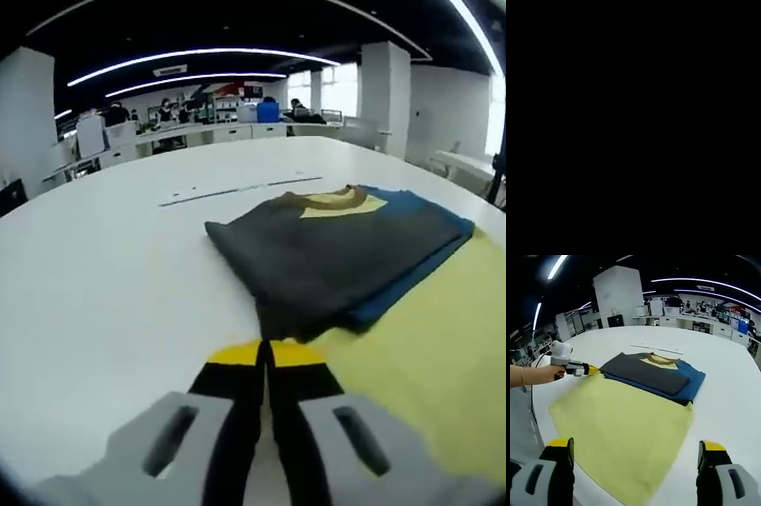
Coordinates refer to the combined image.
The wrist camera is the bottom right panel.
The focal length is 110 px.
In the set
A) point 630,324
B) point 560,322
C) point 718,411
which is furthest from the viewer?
point 560,322

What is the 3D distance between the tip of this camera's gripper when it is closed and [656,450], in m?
0.070

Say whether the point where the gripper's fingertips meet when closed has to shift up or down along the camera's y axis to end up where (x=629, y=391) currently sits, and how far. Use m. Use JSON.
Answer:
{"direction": "up", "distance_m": 0.037}

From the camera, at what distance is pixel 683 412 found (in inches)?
8.30

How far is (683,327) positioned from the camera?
232.2 centimetres

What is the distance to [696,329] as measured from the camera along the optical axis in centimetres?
369.6

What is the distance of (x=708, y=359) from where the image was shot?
39.2 centimetres

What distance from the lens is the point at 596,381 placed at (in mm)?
348

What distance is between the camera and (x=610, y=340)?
765 millimetres

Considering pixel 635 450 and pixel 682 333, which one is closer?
pixel 635 450

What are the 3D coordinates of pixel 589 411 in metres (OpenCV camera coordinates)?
(-0.117, 0.076, 0.254)

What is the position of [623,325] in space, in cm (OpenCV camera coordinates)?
(-29.9, -144.7, 262.0)

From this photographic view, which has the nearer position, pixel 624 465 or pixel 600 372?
pixel 624 465

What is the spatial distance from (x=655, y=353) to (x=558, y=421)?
0.443m

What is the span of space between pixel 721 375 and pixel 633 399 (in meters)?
0.311

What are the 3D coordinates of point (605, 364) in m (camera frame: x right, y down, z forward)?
(-0.113, -0.062, 0.411)

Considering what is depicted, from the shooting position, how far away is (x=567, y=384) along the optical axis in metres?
0.376

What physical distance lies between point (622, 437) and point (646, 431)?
46 mm

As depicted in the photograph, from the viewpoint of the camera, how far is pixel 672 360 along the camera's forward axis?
1.299 ft

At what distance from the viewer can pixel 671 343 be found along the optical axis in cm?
55.4

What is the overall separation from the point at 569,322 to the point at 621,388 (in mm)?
6121

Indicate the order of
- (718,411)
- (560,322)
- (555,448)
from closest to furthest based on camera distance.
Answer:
1. (555,448)
2. (718,411)
3. (560,322)

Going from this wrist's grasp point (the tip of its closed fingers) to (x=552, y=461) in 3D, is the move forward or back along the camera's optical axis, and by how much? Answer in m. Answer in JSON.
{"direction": "back", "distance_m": 0.077}

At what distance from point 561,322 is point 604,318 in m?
3.308

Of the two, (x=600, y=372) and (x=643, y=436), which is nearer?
(x=643, y=436)

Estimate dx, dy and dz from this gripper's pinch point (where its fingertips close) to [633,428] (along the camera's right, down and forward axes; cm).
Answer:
(-1.3, 2.8, 7.9)

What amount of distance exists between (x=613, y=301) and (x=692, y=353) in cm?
293.5
